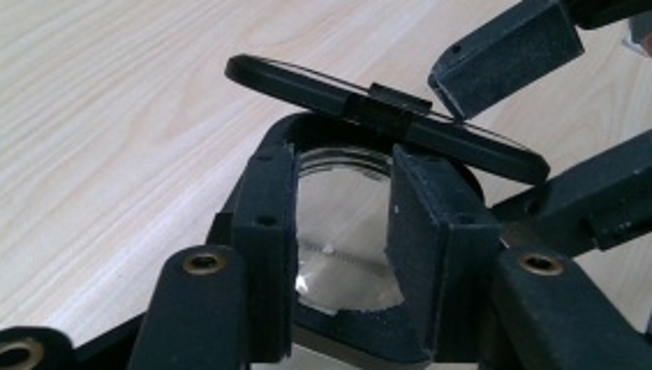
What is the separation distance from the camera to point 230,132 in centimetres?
27.2

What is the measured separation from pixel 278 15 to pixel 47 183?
7.12 inches

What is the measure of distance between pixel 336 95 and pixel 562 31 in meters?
0.06

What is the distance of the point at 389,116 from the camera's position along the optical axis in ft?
0.45

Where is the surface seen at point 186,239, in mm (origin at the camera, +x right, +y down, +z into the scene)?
(-65, 25, 232)

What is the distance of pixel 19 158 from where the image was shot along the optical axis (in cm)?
24.7

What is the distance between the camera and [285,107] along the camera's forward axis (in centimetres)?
28.7

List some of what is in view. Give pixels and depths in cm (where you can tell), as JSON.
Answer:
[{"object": "hinged black flip lid", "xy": [387, 114], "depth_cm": 13.8}, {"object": "small clear glass jar", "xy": [343, 260]}]

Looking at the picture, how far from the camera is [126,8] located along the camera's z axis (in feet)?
1.06

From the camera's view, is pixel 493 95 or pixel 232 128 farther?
pixel 232 128

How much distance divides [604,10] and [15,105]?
27.6cm

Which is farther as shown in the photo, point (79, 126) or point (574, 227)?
point (79, 126)

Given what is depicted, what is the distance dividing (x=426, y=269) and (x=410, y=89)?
0.24m

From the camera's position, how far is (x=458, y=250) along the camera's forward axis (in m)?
0.08

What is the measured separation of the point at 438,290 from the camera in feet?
0.27

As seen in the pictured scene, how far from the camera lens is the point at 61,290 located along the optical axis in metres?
0.21

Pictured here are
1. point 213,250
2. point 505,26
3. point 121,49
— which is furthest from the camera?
point 121,49

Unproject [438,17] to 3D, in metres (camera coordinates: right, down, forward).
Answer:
(0.078, -0.117, 0.353)
